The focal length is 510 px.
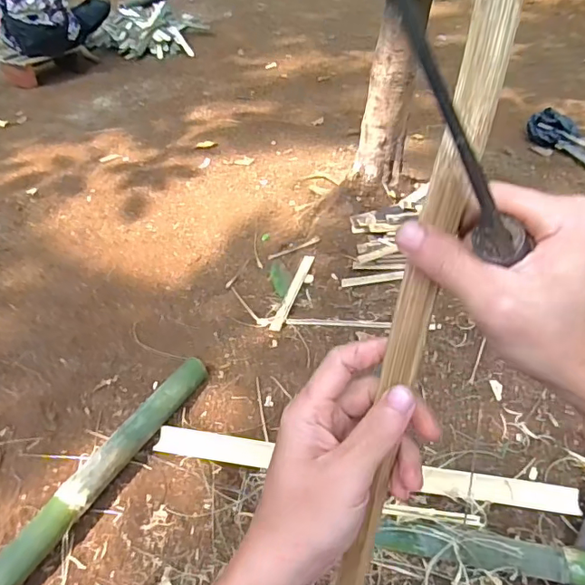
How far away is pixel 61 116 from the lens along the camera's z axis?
6.981 ft

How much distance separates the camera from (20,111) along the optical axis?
7.074ft

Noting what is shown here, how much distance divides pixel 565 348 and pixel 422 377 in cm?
83.9

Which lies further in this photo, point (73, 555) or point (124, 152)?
point (124, 152)

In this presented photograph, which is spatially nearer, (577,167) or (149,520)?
(149,520)

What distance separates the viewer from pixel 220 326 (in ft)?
3.838

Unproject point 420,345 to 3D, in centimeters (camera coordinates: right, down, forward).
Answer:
(7.0, 2.9, 28.0)

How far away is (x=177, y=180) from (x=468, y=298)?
63.02 inches

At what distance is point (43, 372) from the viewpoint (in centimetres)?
110.3

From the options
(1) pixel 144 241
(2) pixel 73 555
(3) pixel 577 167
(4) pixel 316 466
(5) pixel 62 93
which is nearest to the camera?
(4) pixel 316 466

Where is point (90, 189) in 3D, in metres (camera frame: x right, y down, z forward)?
(-0.675, -0.343, 1.701)

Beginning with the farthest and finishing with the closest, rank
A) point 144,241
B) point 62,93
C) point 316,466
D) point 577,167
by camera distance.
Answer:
point 62,93, point 577,167, point 144,241, point 316,466

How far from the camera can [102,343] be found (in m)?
1.155

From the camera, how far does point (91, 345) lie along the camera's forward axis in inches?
45.39

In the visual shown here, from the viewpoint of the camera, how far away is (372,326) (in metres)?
1.121

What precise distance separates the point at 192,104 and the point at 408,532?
198.4 cm

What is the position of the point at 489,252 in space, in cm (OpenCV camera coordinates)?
(9.3, -1.9, 23.9)

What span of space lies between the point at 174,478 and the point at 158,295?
0.501m

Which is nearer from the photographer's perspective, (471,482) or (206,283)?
(471,482)

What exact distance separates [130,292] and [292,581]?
1.111m

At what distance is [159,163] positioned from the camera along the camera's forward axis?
1.824 meters

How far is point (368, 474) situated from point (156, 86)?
250.1cm

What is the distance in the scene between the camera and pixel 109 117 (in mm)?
2125
